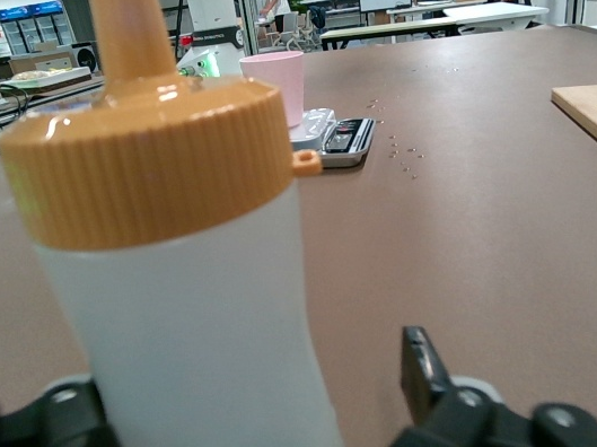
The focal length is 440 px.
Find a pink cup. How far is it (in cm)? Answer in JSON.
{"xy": [280, 69], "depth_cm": 50.1}
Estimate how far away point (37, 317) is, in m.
0.296
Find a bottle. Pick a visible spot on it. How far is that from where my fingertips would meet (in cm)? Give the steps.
Where the fingertips would meet: at (285, 336), depth ≈ 16.4 cm
Bottle: at (157, 199), depth ≈ 7.1 cm
Forward = object depth − fingertip depth = 7.1 − 16.4 = -9.3 cm
Right of the fingertips ≈ -1.5 cm
Down from the fingertips ≈ -5.6 cm
Total distance = √(forward² + right² + down²) = √((-9.3)² + (-1.5)² + (-5.6)²) = 11.0 cm
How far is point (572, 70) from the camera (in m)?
0.805
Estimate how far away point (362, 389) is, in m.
0.208
